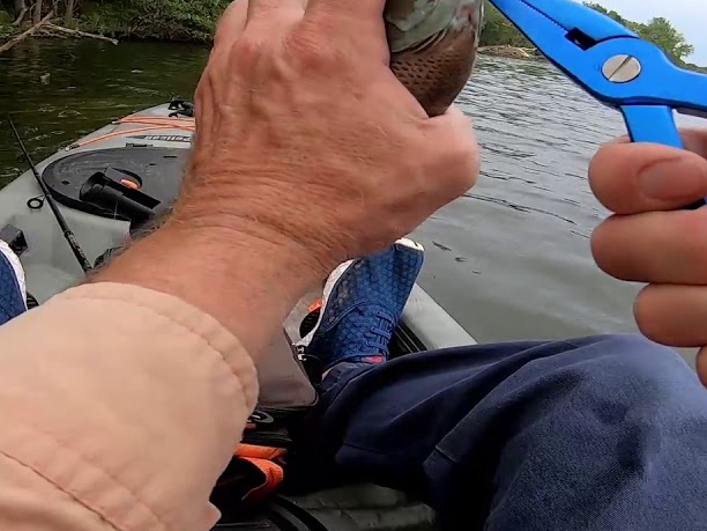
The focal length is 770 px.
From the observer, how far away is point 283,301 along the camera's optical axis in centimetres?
111

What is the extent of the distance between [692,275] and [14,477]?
0.74 metres

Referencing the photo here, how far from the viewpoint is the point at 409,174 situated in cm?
123

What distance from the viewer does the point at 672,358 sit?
183cm

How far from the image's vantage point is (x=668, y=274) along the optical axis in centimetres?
91

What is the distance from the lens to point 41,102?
11.2 meters

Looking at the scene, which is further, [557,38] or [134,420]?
[557,38]

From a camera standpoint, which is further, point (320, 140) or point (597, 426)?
point (597, 426)

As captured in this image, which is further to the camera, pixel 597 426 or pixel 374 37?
pixel 597 426

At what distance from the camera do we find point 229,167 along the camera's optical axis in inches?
48.3

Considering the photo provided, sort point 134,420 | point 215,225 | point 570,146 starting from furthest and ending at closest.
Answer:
point 570,146
point 215,225
point 134,420

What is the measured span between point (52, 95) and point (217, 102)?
38.8 feet

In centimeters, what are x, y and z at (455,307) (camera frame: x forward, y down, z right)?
(514, 27, 66)

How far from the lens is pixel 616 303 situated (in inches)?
221

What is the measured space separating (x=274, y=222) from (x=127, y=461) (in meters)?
0.49

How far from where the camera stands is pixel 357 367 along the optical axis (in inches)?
104

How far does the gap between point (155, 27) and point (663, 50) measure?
23936 millimetres

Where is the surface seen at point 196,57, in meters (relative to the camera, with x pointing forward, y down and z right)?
(20.14, -5.55, -4.20)

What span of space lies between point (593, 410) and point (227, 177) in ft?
2.95

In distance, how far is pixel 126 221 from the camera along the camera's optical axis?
12.3 feet

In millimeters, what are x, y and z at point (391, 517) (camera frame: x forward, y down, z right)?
(2156, 699, 99)

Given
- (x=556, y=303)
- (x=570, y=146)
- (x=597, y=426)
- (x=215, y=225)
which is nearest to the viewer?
(x=215, y=225)

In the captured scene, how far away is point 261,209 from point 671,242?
1.86 feet
